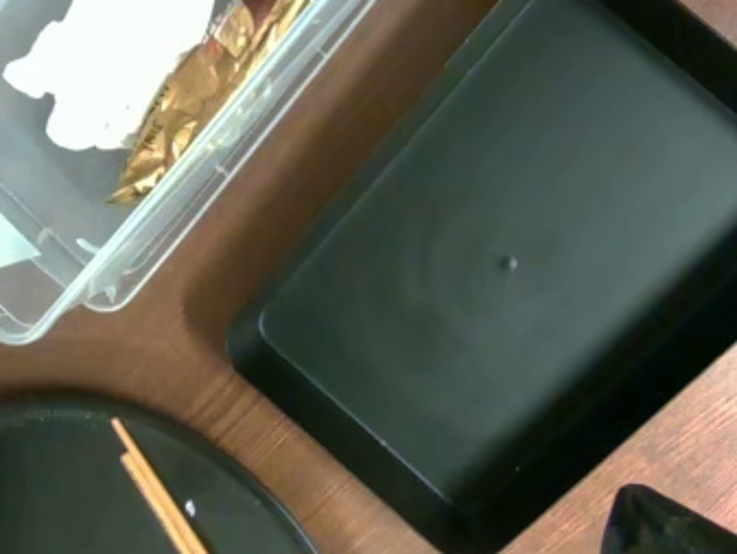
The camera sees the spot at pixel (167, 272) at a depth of 42.1 centimetres.
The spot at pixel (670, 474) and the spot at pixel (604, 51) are 22.9 centimetres apart.
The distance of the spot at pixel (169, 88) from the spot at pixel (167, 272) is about 11.4 centimetres.
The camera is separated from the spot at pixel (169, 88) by 36.6 centimetres.
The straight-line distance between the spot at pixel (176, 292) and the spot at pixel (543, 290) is 21.1 centimetres.
